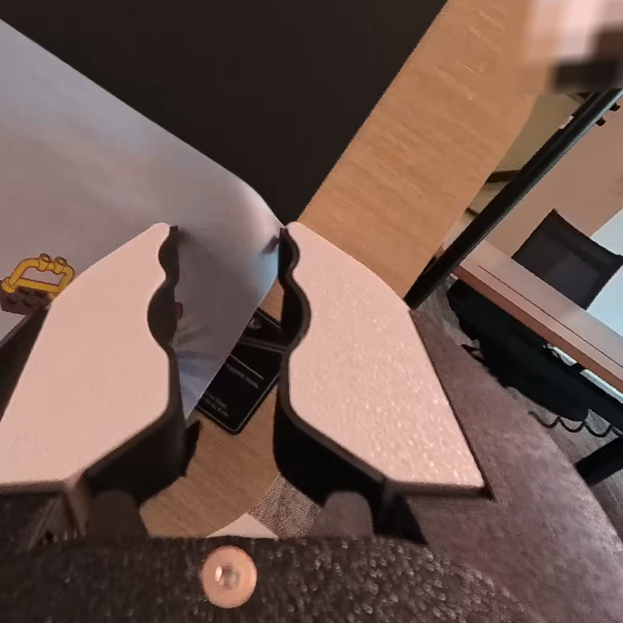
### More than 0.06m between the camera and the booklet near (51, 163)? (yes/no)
Yes.

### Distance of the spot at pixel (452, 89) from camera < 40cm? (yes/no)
Yes.

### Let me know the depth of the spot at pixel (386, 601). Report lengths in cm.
Approx. 5.4cm.

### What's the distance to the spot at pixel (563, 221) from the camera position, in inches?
Approx. 91.5in.

